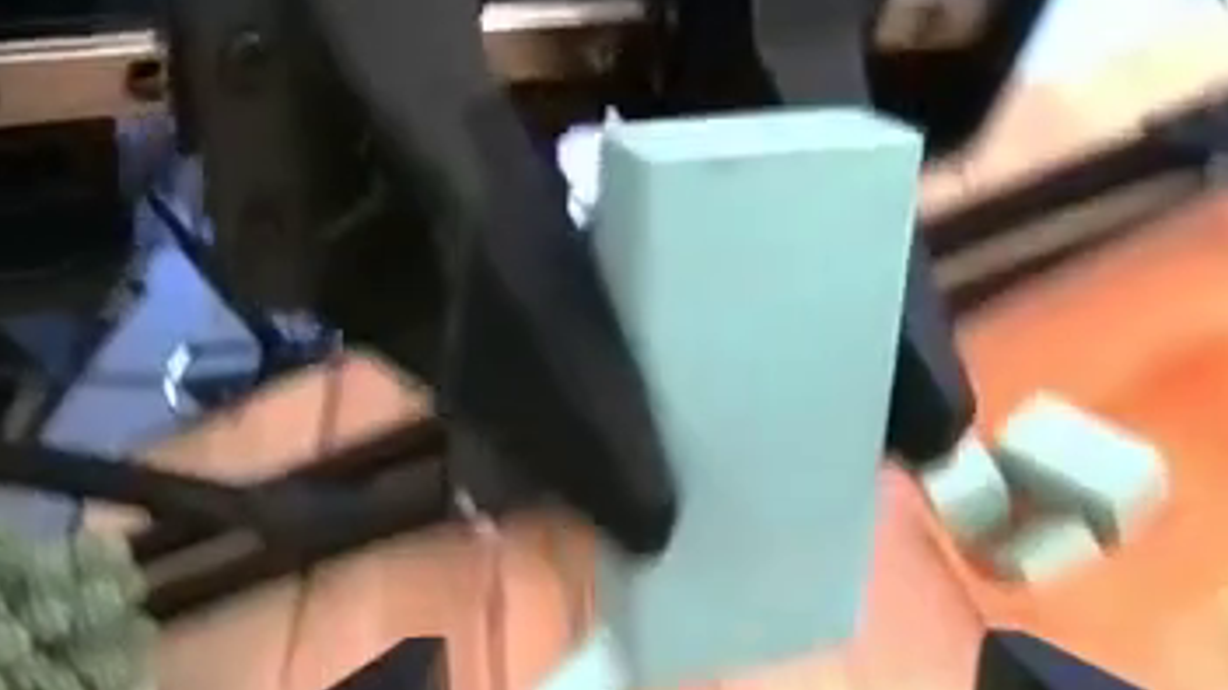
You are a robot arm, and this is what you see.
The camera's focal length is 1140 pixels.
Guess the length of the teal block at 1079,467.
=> around 6.5 centimetres
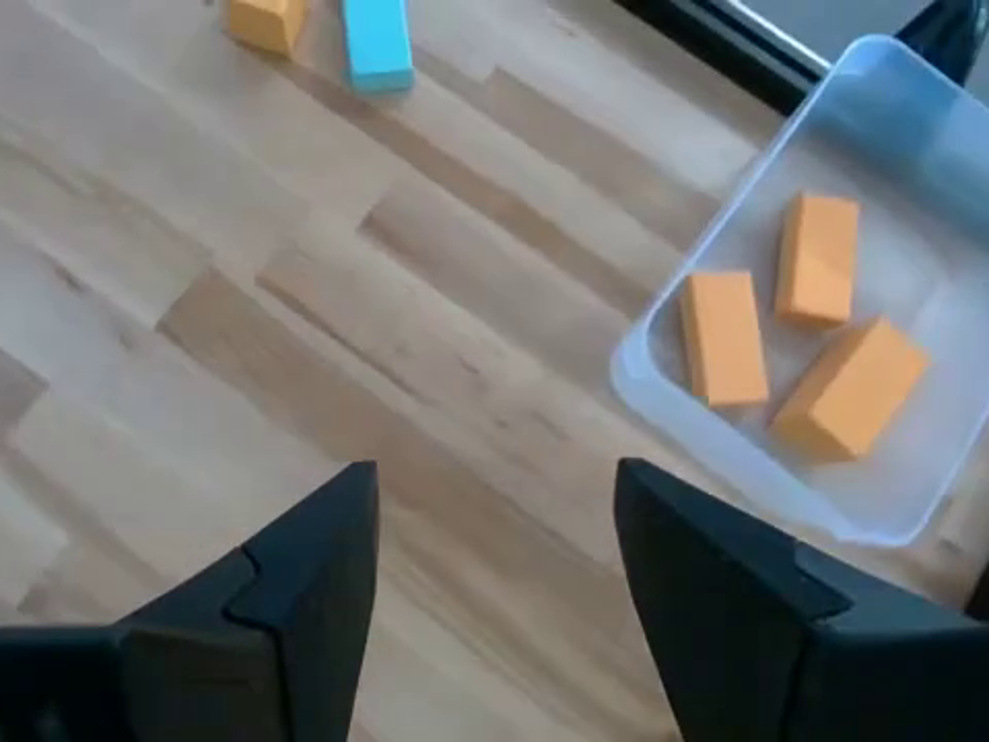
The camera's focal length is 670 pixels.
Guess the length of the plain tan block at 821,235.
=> around 6.4 centimetres
